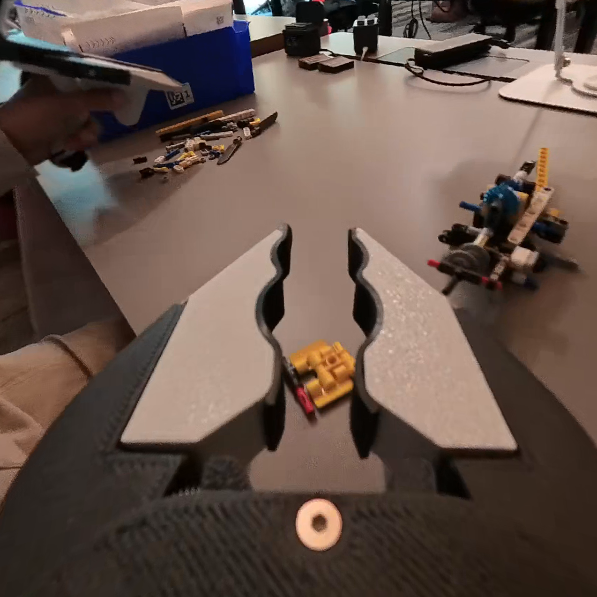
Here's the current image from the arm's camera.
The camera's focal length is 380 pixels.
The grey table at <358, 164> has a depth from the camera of 39.2 cm.
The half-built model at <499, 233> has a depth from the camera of 23.2 cm.
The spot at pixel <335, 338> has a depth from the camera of 23.9 cm.
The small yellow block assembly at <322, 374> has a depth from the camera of 21.4 cm.
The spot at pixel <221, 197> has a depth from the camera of 38.6 cm.
